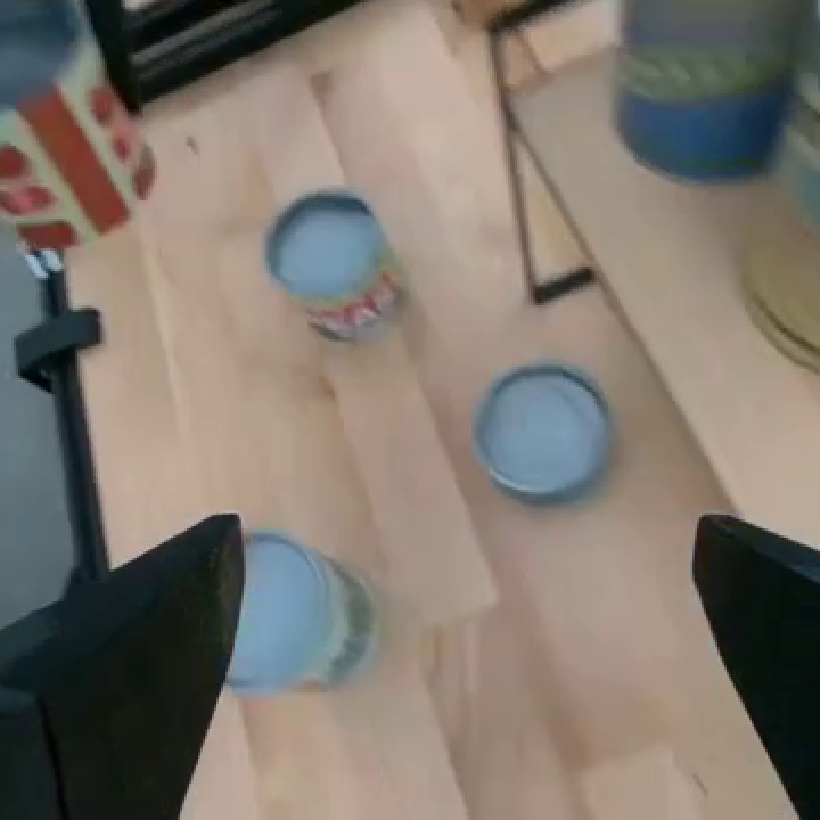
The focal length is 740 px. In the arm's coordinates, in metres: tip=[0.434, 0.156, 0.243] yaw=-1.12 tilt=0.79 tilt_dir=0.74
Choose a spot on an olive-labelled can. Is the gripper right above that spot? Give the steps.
Olive-labelled can: pixel (308, 636)
Where the gripper would land: (581, 659)
Offset right in the image ≈ -0.099 m
Offset up in the image ≈ 0.005 m
Image right, in the arm's axes = (cos(yaw), sin(yaw)) = (cos(-1.12), sin(-1.12)) = (0.436, -0.900)
Image up, in the arm's axes = (-sin(yaw), cos(yaw)) = (0.900, 0.436)
Move = offset right × image right + offset up × image up = -0.099 × (0.436, -0.900) + 0.005 × (0.900, 0.436) = (-0.039, 0.091) m
New position = tip + move = (0.434, 0.156) + (-0.039, 0.091) = (0.395, 0.247) m
Length of the move = √((-0.039)² + 0.091²) = 0.099 m
Lined up (within 0.02 m)? 0.099 ≥ 0.02, so no
